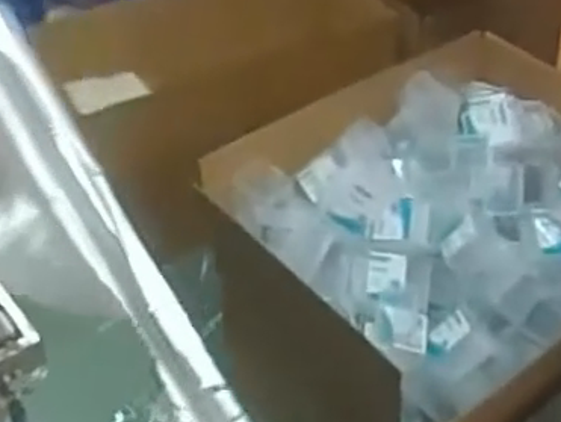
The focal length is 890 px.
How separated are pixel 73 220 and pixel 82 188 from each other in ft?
0.044

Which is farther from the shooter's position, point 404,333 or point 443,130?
point 443,130

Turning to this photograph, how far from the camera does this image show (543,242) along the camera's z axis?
132.2 cm

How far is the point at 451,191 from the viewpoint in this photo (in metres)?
1.370

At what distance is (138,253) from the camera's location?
0.361 metres

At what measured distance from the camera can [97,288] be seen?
1679 mm

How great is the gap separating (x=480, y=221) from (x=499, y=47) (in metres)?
0.361

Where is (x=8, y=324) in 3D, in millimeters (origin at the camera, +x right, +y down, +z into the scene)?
(-335, 140, 1127)

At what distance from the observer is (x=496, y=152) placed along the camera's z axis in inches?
54.50

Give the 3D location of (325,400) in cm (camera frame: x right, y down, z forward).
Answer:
(6.9, 28.6, 134.4)

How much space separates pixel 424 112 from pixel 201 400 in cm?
109.6

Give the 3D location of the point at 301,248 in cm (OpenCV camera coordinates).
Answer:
(2.9, 5.2, 121.5)

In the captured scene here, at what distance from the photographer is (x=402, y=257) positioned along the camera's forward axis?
1264mm

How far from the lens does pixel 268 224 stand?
4.066 ft

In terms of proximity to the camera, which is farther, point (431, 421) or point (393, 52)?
point (393, 52)

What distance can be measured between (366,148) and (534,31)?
1.264 metres

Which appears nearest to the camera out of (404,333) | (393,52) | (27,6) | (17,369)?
(17,369)

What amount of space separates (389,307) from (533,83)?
1.827 feet

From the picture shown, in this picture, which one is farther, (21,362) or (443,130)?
(443,130)

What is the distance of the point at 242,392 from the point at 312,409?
139 millimetres

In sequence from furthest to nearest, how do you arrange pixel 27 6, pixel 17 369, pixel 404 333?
pixel 27 6 > pixel 404 333 > pixel 17 369

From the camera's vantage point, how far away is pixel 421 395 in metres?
1.280

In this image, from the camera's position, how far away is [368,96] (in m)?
1.423
